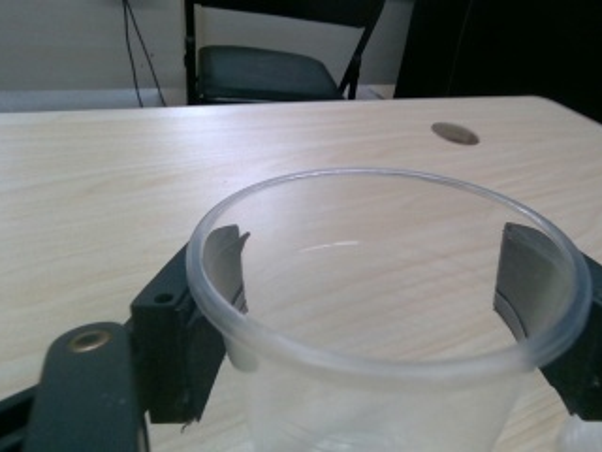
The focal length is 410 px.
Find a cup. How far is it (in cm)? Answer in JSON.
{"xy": [318, 328], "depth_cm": 18.0}
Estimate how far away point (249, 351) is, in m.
0.06
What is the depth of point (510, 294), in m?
0.10
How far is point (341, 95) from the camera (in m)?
1.11
